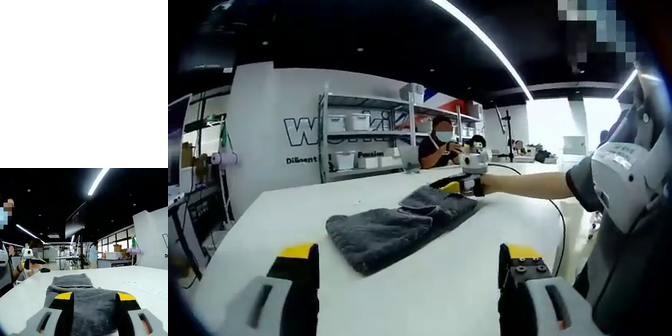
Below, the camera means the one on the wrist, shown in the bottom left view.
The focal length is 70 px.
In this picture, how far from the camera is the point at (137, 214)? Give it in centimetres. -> It's 207.7cm away.
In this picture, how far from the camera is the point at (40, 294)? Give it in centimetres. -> It's 21.0cm away.
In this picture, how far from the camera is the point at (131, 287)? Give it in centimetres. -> It's 24.4cm away.
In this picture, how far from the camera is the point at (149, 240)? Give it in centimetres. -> It's 172.2cm away.
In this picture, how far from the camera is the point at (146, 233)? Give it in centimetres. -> It's 183.3cm away.
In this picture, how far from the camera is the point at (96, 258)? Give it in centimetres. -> It's 290.5cm away.
